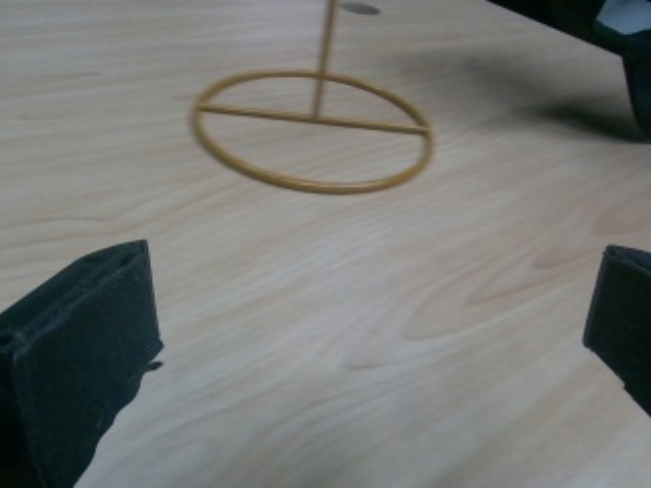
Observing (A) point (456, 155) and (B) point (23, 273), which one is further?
(A) point (456, 155)

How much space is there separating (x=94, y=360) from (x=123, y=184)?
0.584 ft

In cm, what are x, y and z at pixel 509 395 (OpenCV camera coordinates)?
(6.9, 5.7, 16.4)

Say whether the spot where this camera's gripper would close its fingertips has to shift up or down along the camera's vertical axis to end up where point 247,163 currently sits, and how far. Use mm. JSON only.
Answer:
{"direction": "up", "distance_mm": 52}

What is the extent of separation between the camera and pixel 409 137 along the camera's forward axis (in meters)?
0.30

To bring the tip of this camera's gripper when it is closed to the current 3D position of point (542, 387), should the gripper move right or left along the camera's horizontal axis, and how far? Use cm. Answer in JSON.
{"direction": "right", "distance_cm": 7.3}

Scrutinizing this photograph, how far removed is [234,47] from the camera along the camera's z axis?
38.2 cm

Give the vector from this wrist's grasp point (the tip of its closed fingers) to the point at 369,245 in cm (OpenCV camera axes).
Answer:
(1.1, -0.7, 10.2)

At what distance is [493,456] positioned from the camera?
14.6 centimetres

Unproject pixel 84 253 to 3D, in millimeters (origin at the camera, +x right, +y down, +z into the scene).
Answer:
(-103, 4, 188)

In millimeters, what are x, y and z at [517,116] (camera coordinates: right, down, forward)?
(155, -103, 354)

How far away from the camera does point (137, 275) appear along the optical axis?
3.13 inches

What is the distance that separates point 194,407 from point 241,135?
0.581ft

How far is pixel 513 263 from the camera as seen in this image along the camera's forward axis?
0.719 feet

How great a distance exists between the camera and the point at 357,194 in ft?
0.81

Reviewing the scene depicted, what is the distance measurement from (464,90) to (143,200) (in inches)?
11.33

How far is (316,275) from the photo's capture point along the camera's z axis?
0.644ft

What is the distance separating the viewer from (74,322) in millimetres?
64

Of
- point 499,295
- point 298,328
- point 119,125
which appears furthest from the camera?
point 119,125

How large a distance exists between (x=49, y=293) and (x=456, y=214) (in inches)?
8.35

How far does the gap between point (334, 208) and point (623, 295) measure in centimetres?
16.3

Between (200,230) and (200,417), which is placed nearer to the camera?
(200,417)

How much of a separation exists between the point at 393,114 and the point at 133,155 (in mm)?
180

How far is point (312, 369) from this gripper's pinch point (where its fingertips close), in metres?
0.06

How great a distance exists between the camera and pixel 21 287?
17.1 centimetres

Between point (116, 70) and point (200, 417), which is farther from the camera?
point (116, 70)

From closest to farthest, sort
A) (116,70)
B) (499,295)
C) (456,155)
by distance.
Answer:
(499,295) → (456,155) → (116,70)
